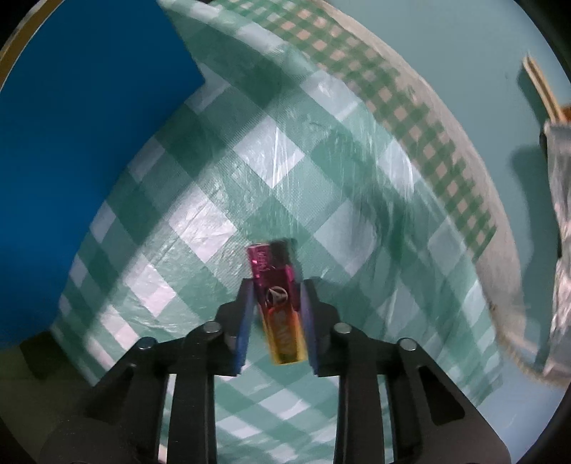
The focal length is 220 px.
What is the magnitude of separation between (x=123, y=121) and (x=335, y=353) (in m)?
0.150

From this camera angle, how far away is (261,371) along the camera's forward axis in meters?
0.133

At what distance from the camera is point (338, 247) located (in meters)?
0.124

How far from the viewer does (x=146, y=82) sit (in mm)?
80

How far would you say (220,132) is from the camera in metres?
0.120

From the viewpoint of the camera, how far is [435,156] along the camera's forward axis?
0.430 m

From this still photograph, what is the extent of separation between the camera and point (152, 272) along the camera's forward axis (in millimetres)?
128

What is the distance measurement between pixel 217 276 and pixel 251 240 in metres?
0.031

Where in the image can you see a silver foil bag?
[564,202]

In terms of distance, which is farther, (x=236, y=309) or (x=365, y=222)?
(x=365, y=222)

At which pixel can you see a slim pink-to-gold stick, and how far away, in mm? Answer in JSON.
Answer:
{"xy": [281, 314], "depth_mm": 116}

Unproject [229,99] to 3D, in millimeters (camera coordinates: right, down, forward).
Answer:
(-29, -82, 118)

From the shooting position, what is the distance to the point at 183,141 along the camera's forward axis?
0.121 m

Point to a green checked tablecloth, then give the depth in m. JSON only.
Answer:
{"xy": [286, 160], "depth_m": 0.121}

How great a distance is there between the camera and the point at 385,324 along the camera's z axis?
0.128 meters

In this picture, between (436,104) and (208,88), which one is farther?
(436,104)

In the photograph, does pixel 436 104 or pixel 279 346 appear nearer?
pixel 279 346

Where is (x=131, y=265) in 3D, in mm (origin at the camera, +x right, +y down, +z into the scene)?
(-101, 24, 128)

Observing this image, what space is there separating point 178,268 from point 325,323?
0.094m

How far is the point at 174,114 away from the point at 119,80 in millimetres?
56
